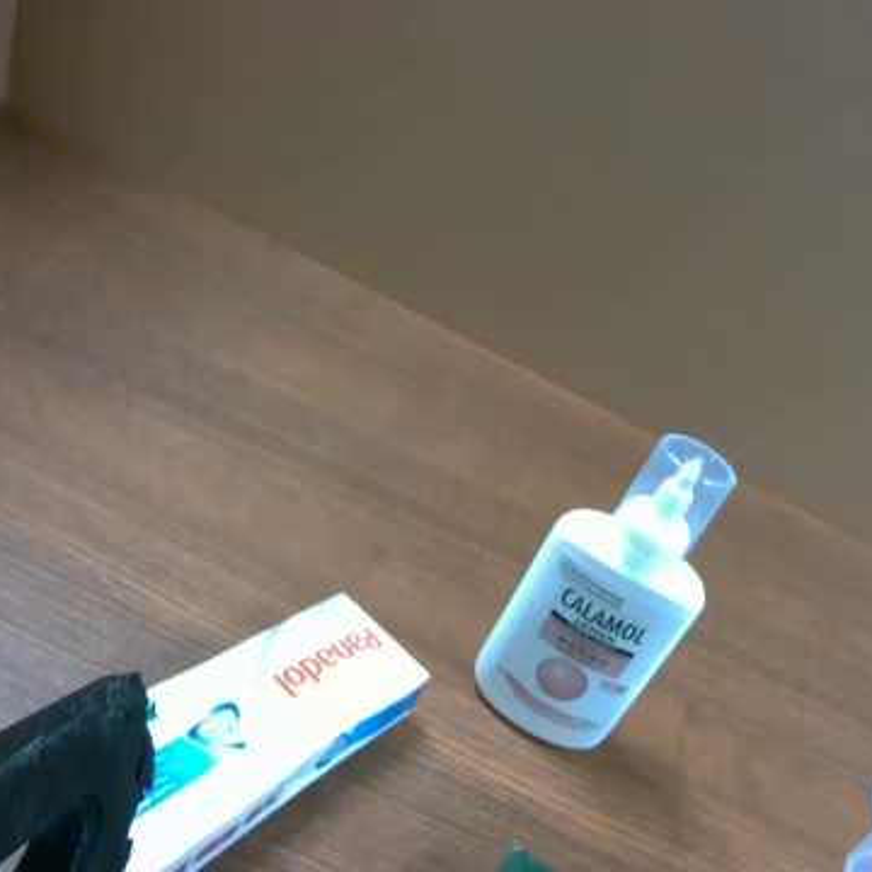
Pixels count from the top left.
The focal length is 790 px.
Going 62 millimetres along the direction the fingers point: short of the Panadol box seen at (279,698) still? (Y/N)

Y

sideways offset the bottle seen at (604,623) vs gripper
I need it in millimeters.

26 to the right

How far laterally do the gripper fingers have to travel to be aligned with the Panadol box seen at (279,698) (millimeters)?

82 to the left

Along the approach axis, how far is the bottle seen at (604,623) ahead of the jaws (millimeters)? Number only.

159

